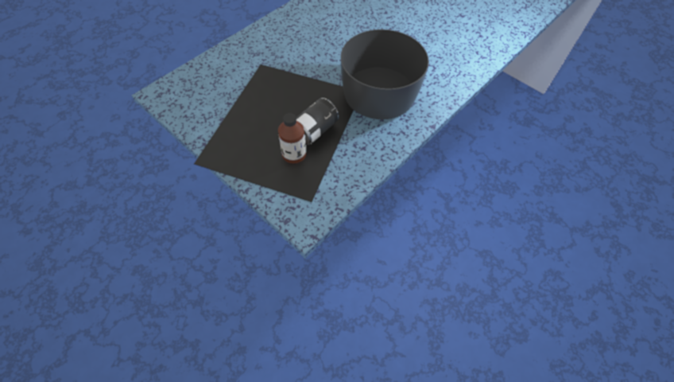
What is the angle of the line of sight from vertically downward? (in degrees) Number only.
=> 32
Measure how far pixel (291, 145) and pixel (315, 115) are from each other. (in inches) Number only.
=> 4.3
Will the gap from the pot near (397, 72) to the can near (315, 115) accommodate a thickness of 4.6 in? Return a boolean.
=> false
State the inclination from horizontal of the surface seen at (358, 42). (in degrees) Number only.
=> 87
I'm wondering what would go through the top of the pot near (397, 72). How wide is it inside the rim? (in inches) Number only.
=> 8.8
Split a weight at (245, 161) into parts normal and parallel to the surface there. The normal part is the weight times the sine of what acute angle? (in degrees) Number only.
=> 90
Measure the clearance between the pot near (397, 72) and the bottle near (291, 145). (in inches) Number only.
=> 6.8
